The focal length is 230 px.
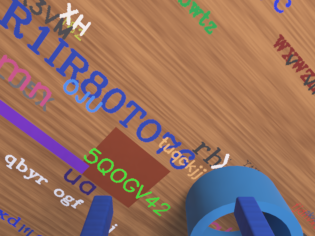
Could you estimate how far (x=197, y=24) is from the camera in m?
0.180

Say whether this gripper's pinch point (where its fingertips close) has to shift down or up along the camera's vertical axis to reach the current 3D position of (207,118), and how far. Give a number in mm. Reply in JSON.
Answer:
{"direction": "up", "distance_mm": 51}

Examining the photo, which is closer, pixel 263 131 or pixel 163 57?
pixel 163 57

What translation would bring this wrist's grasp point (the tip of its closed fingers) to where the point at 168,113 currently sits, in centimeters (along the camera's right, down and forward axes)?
(0.0, -5.5, 6.8)

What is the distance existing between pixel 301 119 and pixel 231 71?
0.254 ft

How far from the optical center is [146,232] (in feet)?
0.864

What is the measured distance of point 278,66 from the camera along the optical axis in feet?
0.620

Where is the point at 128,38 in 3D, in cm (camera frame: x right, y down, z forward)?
(-2.3, -6.3, 18.6)

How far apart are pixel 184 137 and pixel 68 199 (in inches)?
5.64

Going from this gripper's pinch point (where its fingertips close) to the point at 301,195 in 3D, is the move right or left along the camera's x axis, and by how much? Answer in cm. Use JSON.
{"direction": "right", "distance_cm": 13.5}

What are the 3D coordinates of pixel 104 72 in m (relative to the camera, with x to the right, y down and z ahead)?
(-0.045, -0.038, 0.197)

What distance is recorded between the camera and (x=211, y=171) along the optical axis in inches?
8.96

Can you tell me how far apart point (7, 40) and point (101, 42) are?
7.7cm

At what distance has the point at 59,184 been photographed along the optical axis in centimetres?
24.4

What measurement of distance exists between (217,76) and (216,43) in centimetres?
2.7

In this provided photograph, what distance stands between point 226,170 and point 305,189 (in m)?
0.085

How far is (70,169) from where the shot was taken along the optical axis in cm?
23.6

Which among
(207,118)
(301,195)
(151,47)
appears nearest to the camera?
(151,47)

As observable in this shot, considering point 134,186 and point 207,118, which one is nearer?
point 207,118

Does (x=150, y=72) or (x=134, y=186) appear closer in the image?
(x=150, y=72)

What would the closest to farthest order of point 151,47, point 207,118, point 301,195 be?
point 151,47 < point 207,118 < point 301,195

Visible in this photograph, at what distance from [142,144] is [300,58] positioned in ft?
0.493

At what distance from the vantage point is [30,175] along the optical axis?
0.241 metres

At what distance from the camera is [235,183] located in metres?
0.201

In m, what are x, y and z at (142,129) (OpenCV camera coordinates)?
(-0.014, 0.011, 0.216)

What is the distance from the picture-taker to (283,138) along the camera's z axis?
213mm

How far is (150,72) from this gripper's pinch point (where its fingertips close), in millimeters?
106
